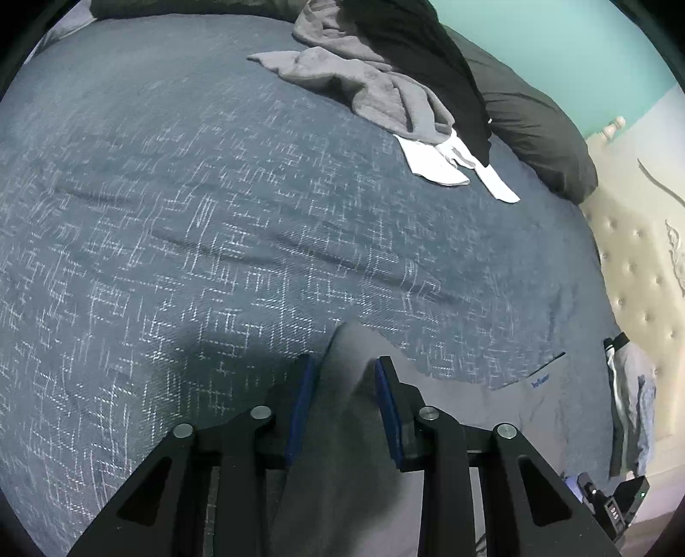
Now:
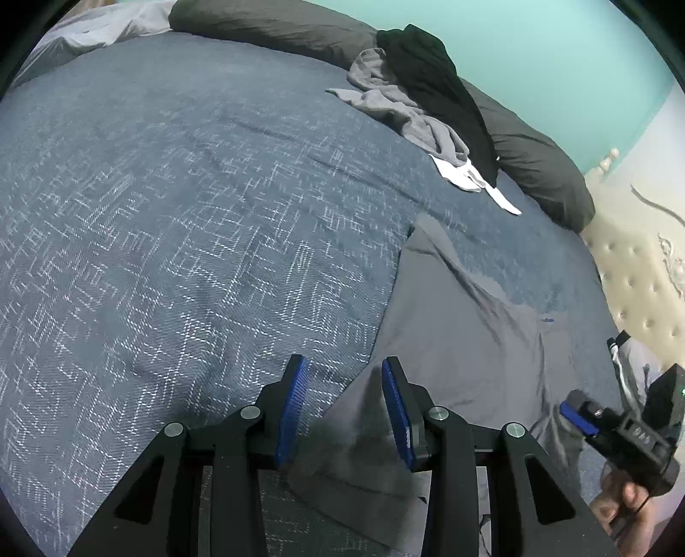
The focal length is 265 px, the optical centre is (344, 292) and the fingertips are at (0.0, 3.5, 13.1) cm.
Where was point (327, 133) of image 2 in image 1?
[210, 146]
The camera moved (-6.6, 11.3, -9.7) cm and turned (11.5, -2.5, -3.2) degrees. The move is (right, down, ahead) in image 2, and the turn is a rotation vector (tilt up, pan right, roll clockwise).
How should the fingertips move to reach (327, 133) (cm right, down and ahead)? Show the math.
Same point in image 1: (210, 146)
Lens distortion: too large to triangulate
Depth by eye: about 27.3 cm
Right of the camera: about -2.0 cm
Down from the camera: about -18.9 cm
From the fingertips = (right, down, depth) - fingertips = (-2.0, -18.9, 27.3) - (0.0, 3.5, 13.1) = (-2.0, -22.4, 14.2) cm
Between the fingers? no
